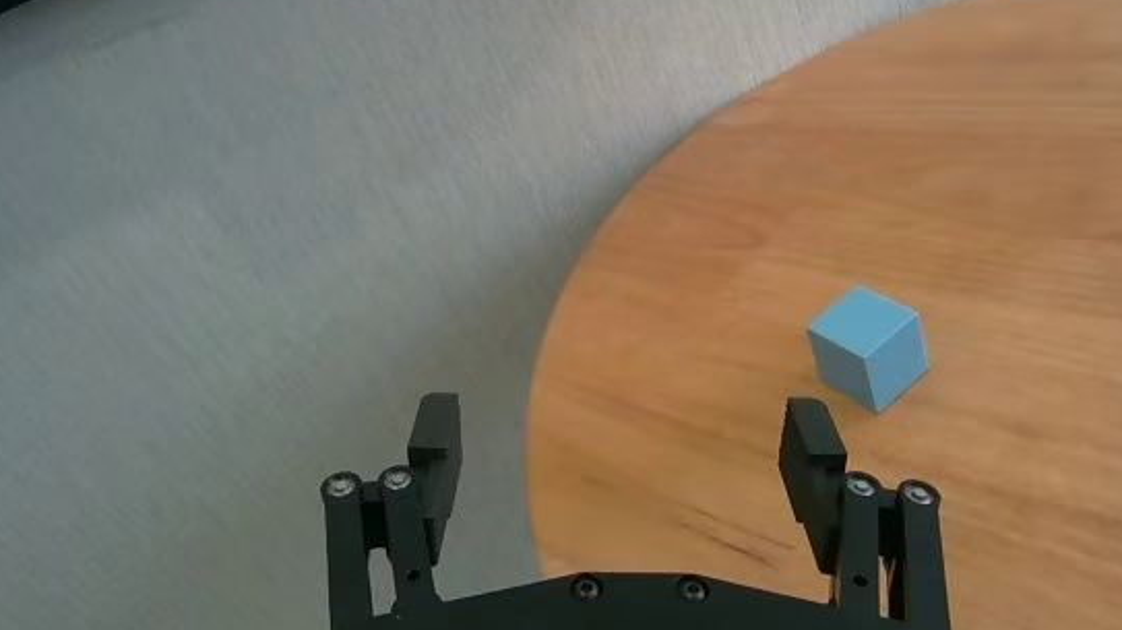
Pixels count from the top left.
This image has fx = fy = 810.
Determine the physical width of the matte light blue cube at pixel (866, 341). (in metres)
0.042

